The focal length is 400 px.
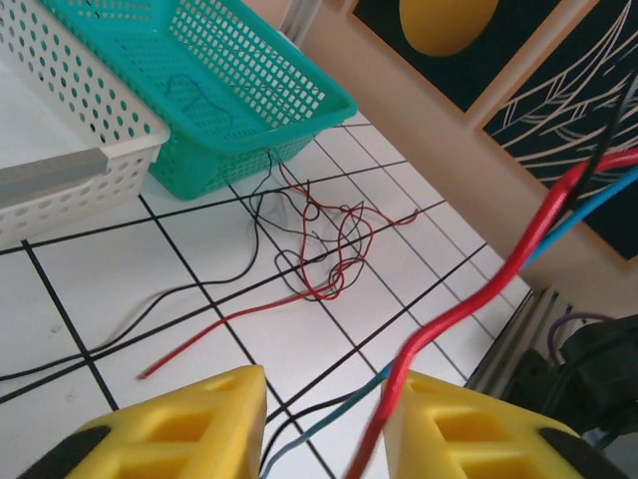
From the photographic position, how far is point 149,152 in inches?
12.33

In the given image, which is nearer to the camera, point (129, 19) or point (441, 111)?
point (129, 19)

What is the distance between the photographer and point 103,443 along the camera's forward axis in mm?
61

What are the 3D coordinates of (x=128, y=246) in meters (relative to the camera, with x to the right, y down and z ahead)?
(-0.156, 0.004, 0.324)

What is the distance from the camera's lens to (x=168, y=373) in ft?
0.908

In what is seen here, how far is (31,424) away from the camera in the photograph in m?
0.222

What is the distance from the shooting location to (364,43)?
77.4 cm

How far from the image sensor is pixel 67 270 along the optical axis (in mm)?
287

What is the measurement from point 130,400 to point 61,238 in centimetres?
13.8

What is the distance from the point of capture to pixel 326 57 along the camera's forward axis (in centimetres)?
83.2

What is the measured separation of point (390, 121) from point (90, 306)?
2.148 feet

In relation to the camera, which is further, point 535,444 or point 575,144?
point 575,144

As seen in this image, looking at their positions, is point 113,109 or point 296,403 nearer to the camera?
point 296,403

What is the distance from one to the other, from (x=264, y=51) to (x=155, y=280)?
0.342 metres

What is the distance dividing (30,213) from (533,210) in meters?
0.694

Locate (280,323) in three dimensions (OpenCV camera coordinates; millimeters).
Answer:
(-32, 73, 351)

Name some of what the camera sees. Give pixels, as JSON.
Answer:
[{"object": "red cable", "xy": [518, 249]}, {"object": "blue cable", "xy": [329, 421]}]

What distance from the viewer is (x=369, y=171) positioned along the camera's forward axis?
24.27 inches
